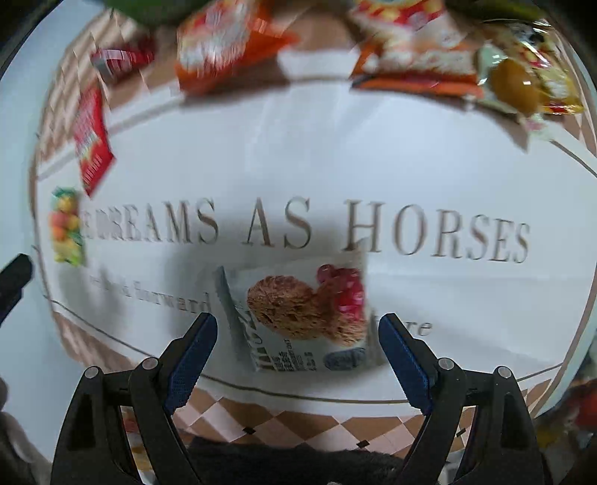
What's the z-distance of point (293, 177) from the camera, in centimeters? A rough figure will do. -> about 12 centimeters
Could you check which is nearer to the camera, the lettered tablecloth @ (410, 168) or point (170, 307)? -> the lettered tablecloth @ (410, 168)
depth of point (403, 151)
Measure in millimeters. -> about 106 millimeters
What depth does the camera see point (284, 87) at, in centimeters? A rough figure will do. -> about 11 centimeters
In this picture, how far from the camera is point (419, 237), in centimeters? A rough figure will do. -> about 12 centimeters
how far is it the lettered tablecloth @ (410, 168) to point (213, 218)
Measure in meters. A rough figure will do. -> about 0.12 meters
